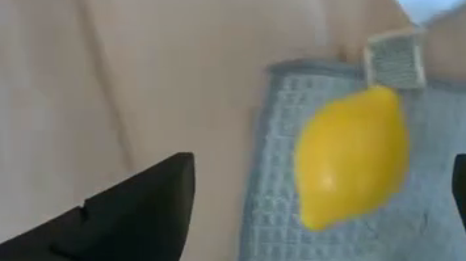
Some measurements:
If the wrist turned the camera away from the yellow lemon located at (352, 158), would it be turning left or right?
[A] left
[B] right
A

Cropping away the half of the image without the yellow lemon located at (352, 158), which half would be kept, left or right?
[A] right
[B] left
A

